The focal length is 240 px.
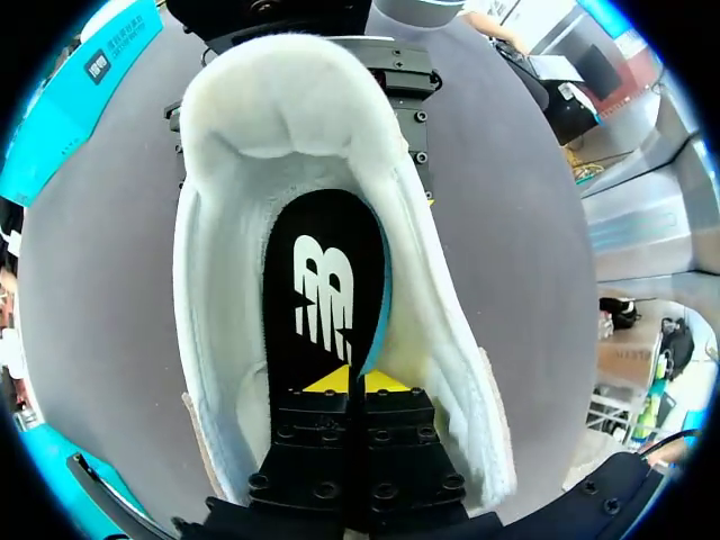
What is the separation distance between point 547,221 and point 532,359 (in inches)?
5.47

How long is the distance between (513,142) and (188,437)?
1.332 ft

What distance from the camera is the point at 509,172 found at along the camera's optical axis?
0.179 meters

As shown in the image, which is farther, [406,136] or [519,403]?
[519,403]

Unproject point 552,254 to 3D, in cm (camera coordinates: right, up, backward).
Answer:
(19.7, 2.1, -18.1)

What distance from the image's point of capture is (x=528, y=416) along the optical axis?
0.533 feet

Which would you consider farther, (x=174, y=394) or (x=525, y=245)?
(x=525, y=245)

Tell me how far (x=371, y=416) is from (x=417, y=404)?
1.8 centimetres

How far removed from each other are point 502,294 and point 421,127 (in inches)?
5.49

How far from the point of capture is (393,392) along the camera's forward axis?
0.088 meters

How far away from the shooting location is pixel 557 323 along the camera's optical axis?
17.6cm

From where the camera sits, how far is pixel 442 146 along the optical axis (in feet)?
0.549

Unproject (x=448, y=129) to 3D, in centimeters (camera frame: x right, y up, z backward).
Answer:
(8.0, 12.8, -17.1)

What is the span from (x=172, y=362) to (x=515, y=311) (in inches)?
10.47

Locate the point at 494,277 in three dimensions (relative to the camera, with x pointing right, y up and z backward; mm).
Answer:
(106, -2, -164)

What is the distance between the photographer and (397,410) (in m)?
0.074

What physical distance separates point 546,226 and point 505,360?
140 millimetres

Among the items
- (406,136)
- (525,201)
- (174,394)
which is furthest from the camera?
(525,201)

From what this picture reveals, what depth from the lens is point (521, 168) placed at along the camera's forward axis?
0.603 feet

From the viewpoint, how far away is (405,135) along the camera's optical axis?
92 millimetres

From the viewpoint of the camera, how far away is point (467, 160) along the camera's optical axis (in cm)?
17.1

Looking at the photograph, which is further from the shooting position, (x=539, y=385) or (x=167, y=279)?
(x=539, y=385)

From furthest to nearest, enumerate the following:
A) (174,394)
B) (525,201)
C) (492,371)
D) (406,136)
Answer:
(525,201)
(492,371)
(174,394)
(406,136)
